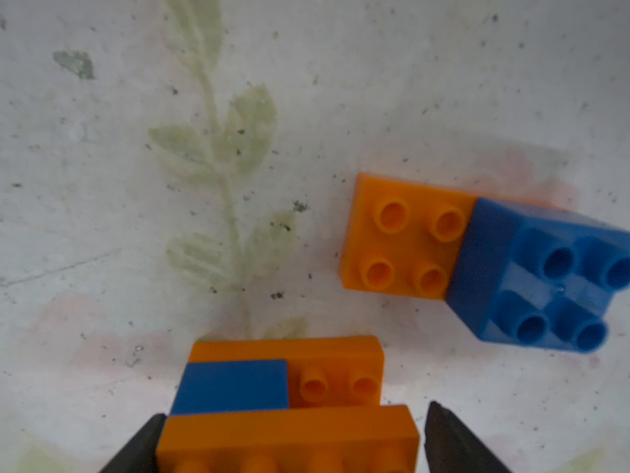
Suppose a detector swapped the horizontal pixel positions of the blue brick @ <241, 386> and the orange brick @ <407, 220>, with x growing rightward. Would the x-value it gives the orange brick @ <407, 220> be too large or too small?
too small
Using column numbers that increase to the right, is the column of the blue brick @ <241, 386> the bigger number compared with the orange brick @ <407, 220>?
no
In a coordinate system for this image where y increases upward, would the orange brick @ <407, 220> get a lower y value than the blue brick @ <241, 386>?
no
